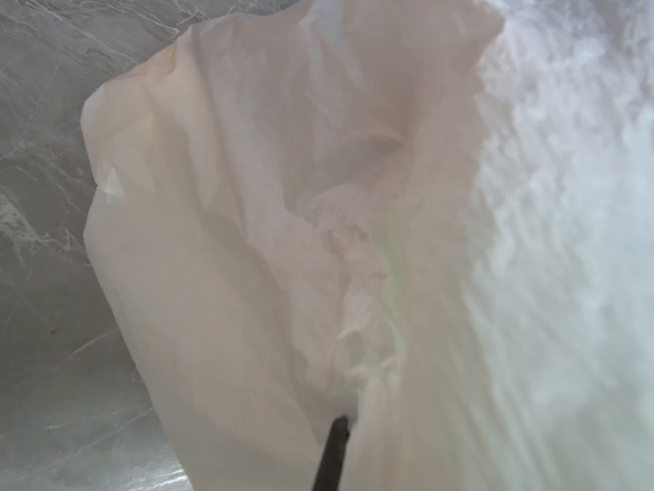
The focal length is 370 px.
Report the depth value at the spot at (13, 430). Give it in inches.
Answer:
Approximately 8 inches.
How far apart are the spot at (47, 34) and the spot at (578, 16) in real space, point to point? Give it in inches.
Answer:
Approximately 12 inches.
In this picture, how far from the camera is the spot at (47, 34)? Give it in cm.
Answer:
Approximately 24 centimeters.
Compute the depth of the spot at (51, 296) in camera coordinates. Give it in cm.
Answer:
Approximately 23 centimeters.
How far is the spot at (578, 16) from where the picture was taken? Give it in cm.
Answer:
Approximately 6 centimeters.
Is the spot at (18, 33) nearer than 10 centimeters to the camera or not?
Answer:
No.
